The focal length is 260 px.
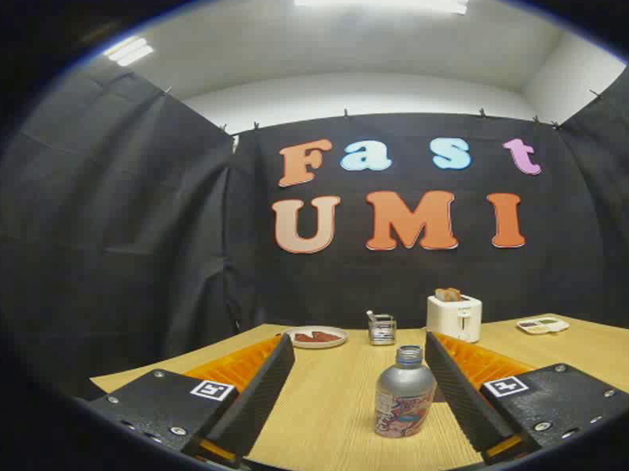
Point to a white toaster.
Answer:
(454, 317)

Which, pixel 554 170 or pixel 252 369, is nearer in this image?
pixel 252 369

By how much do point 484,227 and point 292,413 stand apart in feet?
2.803

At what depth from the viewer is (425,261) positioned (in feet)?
2.639

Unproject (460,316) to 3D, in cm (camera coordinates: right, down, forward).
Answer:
(35.4, 22.9, 53.6)

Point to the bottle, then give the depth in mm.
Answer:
[405,394], 208 mm

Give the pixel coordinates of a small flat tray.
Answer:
[542, 325]

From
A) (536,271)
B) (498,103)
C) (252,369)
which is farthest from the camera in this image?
(498,103)

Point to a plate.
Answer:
[316, 337]

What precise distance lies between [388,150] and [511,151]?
529 millimetres

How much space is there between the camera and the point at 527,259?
2.279 feet

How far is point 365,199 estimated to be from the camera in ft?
2.960

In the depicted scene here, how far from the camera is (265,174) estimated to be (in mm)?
1047

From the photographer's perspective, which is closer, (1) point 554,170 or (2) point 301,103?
(1) point 554,170

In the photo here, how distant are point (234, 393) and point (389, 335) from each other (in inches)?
25.26

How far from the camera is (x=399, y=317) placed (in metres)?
0.798

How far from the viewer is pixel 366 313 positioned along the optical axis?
0.834m

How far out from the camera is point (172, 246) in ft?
2.786

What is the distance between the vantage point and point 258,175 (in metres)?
1.054

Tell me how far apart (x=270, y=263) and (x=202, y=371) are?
0.886 meters

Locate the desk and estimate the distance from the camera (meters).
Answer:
[327,419], 0.286 meters

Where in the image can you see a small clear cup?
(381, 329)

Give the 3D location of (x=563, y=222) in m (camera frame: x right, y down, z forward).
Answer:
(0.967, -0.078, 0.664)
